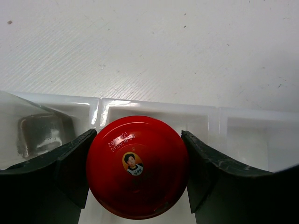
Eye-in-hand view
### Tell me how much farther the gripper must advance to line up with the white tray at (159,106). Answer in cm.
about 4.3 centimeters

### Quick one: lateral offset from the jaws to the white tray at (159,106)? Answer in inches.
right: 0.7 inches

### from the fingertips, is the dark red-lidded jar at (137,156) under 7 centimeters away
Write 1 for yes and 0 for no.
1

